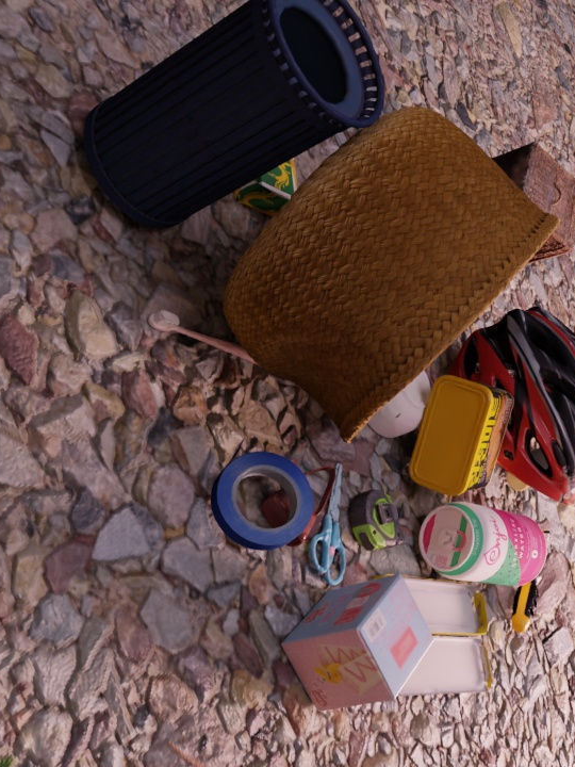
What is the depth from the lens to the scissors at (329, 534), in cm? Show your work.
Edges: (333, 465), (338, 585)
True size across the line of sight ≈ 12.4 cm
Size in pixels = √((338 − 333)² + (585 − 465)²) = 120 px
Focal length ≈ 980 px
Distance = focal length × true size / size in pixels = 980 × 12.4 / 120 = 101.3 cm
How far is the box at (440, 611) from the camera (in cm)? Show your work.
Edges: (444, 580), (444, 693)
True size across the line of sight ≈ 12.5 cm
Size in pixels = 693 − 580 = 113 px
Distance = focal length × true size / size in pixels = 980 × 12.5 / 113 = 108.4 cm
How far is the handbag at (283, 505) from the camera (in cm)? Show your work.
Edges: (263, 514), (342, 465)
True size across the line of sight ≈ 9.2 cm
Size in pixels = √((342 − 263)² + (514 − 465)²) = 93 px
Distance = focal length × true size / size in pixels = 980 × 9.2 / 93 = 96.9 cm
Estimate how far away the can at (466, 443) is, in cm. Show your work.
Edges: (475, 382), (442, 494)
True size across the line of sight ≈ 13.8 cm
Size in pixels = √((475 − 442)² + (494 − 382)²) = 117 px
Distance = focal length × true size / size in pixels = 980 × 13.8 / 117 = 115.6 cm
